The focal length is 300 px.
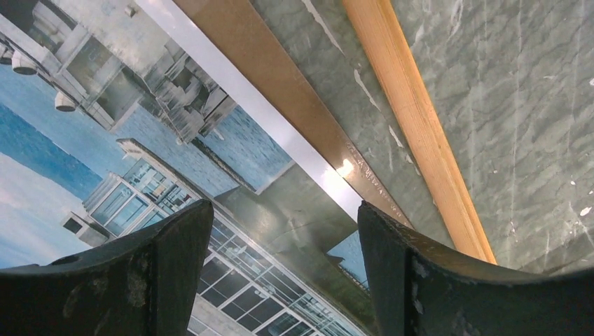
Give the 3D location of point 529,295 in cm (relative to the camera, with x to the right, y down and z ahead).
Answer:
(3.4, 1.9, 4.4)

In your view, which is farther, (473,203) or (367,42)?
(473,203)

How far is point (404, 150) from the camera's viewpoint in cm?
19.3

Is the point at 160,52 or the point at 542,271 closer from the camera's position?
the point at 160,52

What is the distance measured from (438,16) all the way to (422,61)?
0.024m

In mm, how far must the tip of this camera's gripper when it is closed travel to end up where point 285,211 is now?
53

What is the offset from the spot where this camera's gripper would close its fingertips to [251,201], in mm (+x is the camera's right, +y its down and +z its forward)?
(-23, 3, 48)

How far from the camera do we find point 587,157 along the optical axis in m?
0.201

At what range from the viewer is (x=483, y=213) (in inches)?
8.41

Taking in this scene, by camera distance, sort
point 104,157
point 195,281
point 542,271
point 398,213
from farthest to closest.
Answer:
point 542,271 → point 398,213 → point 104,157 → point 195,281

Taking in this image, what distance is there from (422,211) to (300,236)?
8.6 cm

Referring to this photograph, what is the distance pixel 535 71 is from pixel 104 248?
0.767 feet

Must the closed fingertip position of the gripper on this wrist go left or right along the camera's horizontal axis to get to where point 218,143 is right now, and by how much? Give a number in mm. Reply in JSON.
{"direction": "left", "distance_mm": 41}

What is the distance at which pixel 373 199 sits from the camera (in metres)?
0.203

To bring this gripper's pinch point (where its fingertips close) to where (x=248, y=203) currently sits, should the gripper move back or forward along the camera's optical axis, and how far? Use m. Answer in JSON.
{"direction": "forward", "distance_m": 0.049}

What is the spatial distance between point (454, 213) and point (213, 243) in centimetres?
16.7

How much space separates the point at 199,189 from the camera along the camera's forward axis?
0.192 m

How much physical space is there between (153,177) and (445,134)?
0.607ft

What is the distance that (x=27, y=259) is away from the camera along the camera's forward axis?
20.5 centimetres

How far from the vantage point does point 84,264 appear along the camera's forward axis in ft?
0.234

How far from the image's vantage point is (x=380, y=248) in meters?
0.109

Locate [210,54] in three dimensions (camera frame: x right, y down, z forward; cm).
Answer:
(-4.6, -6.2, 16.2)

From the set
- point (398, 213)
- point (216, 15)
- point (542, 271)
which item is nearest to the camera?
point (216, 15)

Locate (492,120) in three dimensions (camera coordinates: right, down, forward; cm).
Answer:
(12.4, -3.1, 18.9)

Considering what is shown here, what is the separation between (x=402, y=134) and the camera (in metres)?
0.189

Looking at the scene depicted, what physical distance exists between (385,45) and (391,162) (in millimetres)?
72
